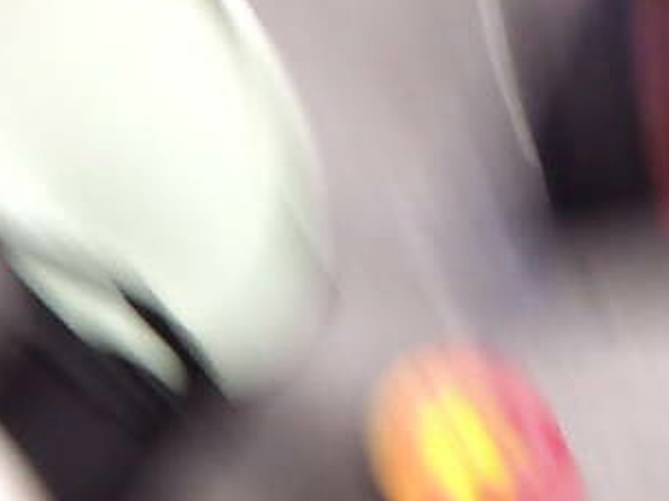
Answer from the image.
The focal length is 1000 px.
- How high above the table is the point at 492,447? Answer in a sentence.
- Measured up from the table, the point at 492,447 is at 61 millimeters.
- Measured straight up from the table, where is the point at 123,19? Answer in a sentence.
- Relative to the table, the height of the point at 123,19 is 138 millimeters.
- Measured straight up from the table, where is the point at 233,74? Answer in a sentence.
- Relative to the table, the height of the point at 233,74 is 131 millimeters.
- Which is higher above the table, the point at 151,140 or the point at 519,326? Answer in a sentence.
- The one that's higher is the point at 151,140.
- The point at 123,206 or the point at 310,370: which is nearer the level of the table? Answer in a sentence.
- Of the point at 123,206 and the point at 310,370, the point at 310,370 is lower.
